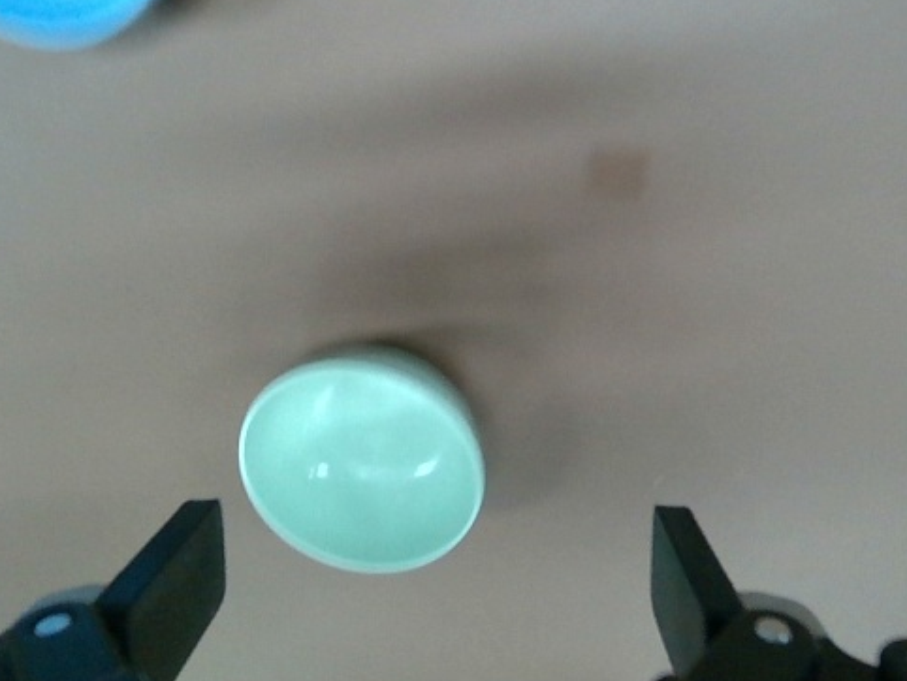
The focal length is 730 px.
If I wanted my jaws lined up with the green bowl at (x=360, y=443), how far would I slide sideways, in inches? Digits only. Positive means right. -2.5
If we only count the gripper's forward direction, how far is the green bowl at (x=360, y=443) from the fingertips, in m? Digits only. 0.247
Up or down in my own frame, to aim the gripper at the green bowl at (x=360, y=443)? down
